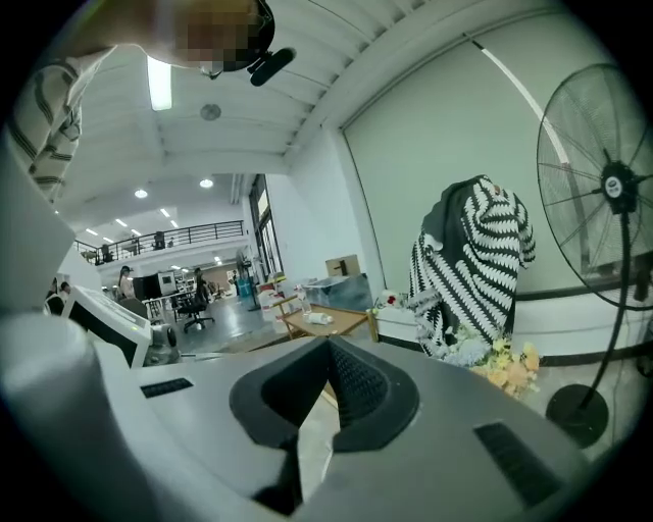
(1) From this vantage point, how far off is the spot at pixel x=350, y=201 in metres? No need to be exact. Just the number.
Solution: 1.5
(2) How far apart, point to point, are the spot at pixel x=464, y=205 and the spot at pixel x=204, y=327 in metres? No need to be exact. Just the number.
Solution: 3.6
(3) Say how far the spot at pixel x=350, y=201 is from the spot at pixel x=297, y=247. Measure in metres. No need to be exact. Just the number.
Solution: 1.4
